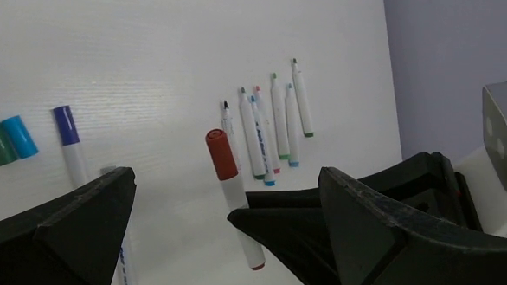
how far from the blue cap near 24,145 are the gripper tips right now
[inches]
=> about 6.7 inches
